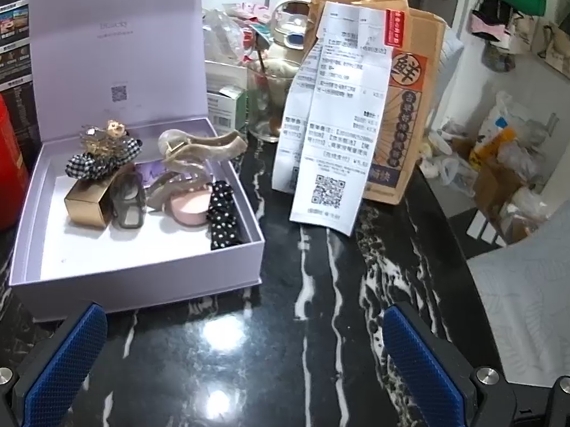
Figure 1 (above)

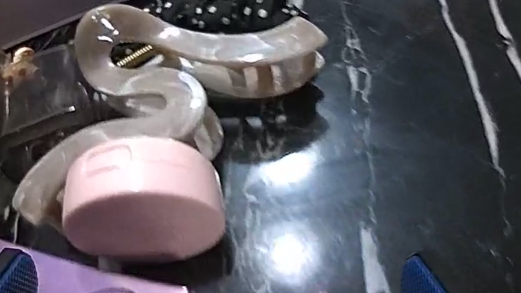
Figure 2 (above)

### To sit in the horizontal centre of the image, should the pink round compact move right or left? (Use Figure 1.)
Right.

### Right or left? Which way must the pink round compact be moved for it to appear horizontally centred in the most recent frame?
Right.

